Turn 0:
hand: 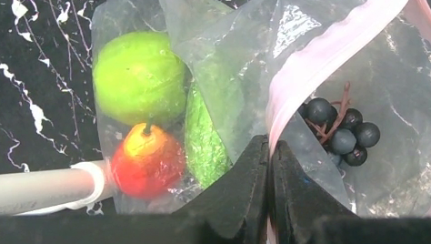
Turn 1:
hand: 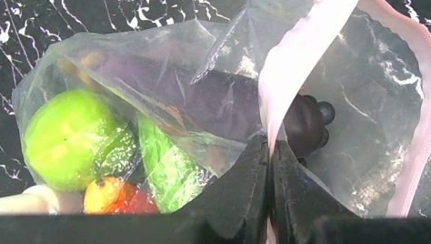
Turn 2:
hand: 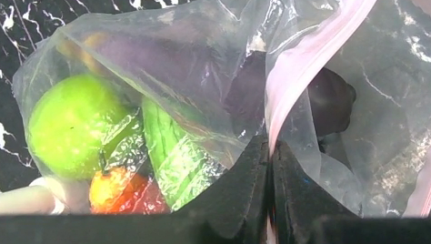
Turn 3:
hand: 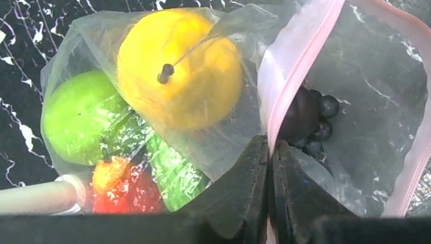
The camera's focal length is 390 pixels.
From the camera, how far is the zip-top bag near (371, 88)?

312 mm

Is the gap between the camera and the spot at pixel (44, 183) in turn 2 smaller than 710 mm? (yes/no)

yes

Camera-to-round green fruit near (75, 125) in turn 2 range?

306 mm

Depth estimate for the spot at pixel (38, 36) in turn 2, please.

375 mm

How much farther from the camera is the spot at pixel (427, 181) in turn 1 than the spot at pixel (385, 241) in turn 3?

287 mm

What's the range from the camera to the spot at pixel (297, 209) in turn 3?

81 mm

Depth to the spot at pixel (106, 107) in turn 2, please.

310 mm

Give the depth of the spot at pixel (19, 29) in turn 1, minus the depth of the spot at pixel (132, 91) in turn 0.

80 mm

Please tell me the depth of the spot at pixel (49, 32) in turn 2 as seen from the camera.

371 mm

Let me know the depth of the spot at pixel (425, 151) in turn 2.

287 mm

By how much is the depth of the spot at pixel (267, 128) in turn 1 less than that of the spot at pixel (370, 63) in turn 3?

180 mm

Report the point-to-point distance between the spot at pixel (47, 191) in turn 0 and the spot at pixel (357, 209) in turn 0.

238 mm

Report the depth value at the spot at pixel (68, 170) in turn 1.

319 mm

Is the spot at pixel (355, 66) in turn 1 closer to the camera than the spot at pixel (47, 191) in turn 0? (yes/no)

no

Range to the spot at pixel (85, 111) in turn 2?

306 mm

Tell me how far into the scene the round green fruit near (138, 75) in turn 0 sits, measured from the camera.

312 mm

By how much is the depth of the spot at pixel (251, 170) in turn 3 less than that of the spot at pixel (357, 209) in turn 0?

222 mm

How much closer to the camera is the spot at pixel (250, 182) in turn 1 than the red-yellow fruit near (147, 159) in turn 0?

227 mm

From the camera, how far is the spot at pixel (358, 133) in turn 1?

331 mm

